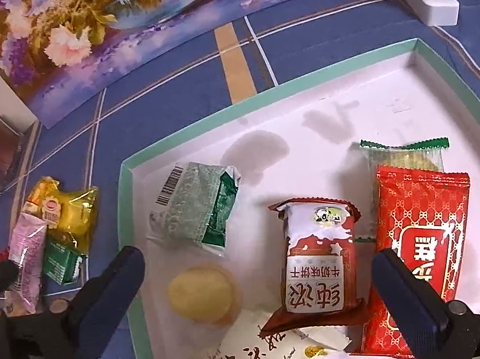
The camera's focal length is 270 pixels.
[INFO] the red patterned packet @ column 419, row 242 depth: 126mm
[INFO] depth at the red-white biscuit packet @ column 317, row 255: 141mm
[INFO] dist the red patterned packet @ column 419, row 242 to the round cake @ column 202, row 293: 138mm
